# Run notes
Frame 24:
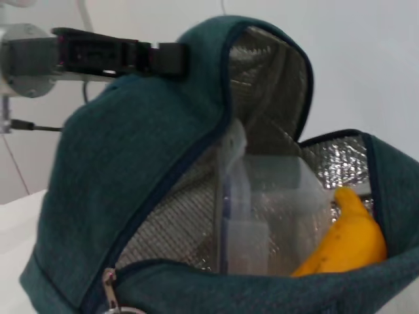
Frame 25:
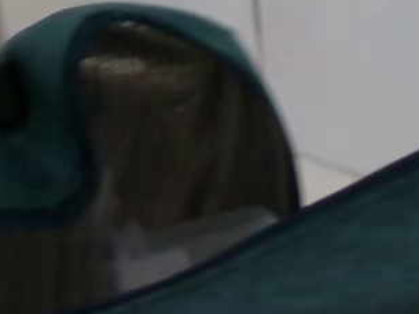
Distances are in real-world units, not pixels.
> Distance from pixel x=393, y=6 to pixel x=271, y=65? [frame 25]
6.1 inches
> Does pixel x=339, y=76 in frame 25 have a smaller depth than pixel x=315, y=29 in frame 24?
No
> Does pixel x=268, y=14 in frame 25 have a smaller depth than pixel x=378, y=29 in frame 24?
No
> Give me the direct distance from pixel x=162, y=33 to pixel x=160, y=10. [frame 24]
1.8 inches
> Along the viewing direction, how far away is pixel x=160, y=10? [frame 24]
30.1 inches
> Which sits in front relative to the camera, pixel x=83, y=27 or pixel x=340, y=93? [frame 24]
Pixel x=340, y=93
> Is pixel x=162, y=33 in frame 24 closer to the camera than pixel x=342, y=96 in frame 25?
No
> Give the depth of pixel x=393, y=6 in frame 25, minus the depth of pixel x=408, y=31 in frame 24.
8.0 inches
